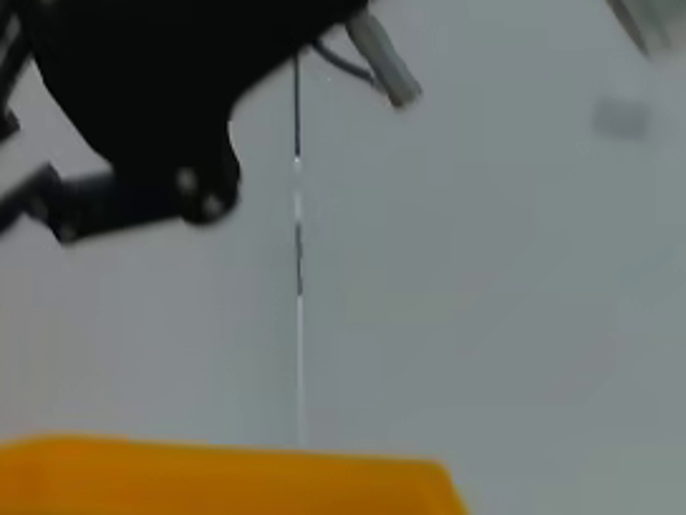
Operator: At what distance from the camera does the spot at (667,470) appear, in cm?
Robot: 82.4 cm
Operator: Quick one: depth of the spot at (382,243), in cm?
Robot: 89.7 cm
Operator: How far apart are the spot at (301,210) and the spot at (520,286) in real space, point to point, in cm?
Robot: 14.3 cm
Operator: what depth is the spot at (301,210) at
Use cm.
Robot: 91.9 cm
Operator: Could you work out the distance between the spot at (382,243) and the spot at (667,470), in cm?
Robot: 20.7 cm
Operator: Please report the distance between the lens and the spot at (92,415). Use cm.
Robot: 72.9 cm
